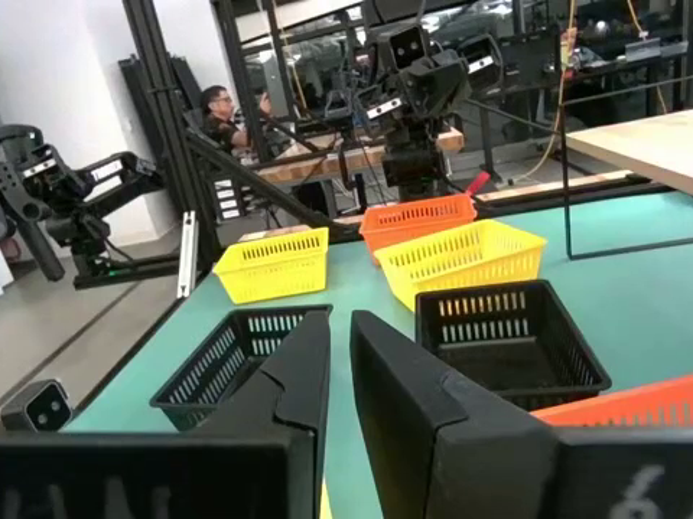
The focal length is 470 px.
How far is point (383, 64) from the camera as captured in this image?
0.565m

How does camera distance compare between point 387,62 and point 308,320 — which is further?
point 387,62

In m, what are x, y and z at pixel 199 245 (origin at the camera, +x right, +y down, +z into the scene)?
(-0.237, -0.022, 0.740)

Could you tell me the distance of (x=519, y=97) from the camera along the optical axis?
129.67 inches

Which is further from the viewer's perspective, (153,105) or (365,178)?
(365,178)

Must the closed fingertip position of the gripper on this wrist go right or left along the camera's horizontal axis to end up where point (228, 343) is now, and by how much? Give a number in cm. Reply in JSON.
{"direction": "left", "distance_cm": 11.5}

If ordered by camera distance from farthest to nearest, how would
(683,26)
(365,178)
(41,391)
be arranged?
(683,26) → (365,178) → (41,391)

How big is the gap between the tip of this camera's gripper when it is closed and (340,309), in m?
0.435

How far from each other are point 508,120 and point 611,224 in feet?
9.759

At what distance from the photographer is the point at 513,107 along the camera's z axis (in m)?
3.322

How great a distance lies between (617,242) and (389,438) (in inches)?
22.78

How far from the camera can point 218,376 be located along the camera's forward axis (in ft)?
1.376

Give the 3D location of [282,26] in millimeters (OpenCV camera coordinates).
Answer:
(-504, -1814, 3591)

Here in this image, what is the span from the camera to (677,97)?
3170 millimetres

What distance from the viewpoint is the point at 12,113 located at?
3.443 m

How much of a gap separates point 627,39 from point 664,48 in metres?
0.228

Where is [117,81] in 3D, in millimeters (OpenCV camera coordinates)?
(-1791, -1395, 3499)

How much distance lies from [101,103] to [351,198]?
279.5 cm

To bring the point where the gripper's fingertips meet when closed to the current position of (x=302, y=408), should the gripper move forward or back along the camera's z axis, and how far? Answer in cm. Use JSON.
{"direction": "back", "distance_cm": 4.7}

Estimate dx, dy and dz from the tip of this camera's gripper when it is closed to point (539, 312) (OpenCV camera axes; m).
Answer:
(0.161, 0.027, 0.303)

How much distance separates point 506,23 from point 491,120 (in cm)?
64.1

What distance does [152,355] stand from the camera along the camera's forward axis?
51.8 cm

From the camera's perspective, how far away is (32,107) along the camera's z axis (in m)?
3.429

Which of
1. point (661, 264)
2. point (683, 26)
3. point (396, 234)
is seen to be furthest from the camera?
point (683, 26)

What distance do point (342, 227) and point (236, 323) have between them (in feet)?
1.094

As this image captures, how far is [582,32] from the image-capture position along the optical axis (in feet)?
10.265

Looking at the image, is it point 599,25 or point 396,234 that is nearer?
point 396,234
